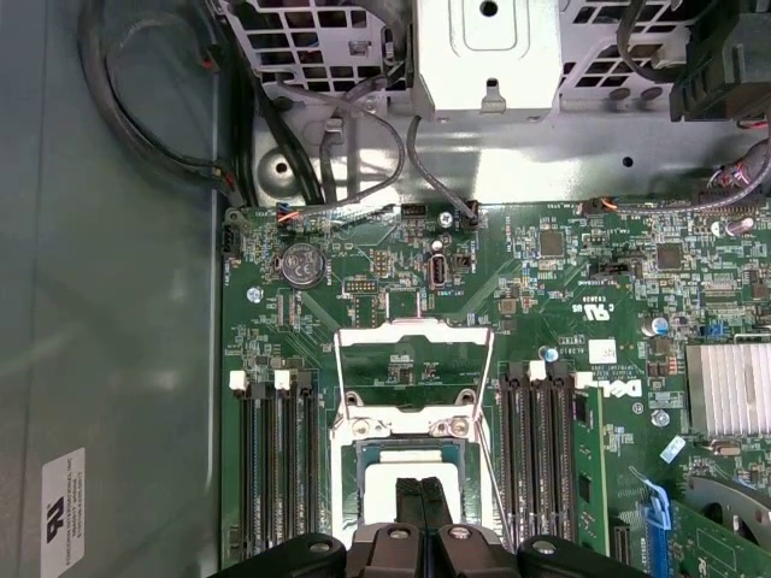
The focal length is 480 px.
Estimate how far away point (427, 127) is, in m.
0.256
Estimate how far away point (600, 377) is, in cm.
23.0
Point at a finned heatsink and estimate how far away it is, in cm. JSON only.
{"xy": [729, 391], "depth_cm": 21.9}
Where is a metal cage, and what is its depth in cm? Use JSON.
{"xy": [488, 54], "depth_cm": 15.9}
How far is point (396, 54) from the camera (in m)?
0.188
